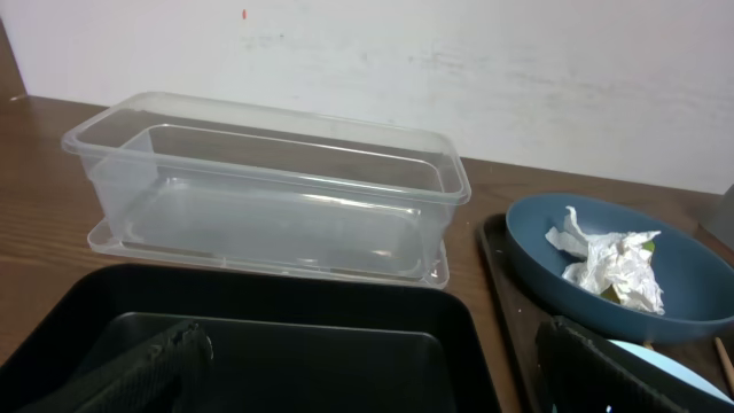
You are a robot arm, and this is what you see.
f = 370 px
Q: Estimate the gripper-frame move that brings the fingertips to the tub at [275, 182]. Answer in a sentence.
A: Using the gripper's own axes, the move from the fingertips to the tub at [275, 182] is 0.072 meters left, 0.037 meters down and 0.194 meters forward.
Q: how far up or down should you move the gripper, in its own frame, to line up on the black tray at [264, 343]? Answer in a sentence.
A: The gripper's vertical error to the black tray at [264, 343], expressed in its own frame, is 0.136 meters down.
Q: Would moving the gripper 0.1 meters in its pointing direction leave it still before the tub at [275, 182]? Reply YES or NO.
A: YES
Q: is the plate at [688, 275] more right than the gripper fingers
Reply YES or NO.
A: YES
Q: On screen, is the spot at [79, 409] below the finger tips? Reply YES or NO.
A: YES.
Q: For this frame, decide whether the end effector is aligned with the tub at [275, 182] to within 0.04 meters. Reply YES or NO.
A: NO
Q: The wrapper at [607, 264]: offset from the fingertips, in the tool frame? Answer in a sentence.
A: In the gripper's frame, the offset from the fingertips to the wrapper at [607, 264] is 0.215 meters right, 0.121 meters down and 0.207 meters forward.
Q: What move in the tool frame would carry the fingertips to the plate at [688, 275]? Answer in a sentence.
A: In the end effector's own frame, reaching the plate at [688, 275] takes a move of 0.312 meters right, 0.146 meters down and 0.224 meters forward.
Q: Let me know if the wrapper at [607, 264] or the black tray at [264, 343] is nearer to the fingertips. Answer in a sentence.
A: Of the wrapper at [607, 264] and the black tray at [264, 343], the one with less distance to the fingertips is the black tray.
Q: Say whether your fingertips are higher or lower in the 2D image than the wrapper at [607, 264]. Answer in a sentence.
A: In the 2D image, the fingertips appear lower than the wrapper at [607, 264].
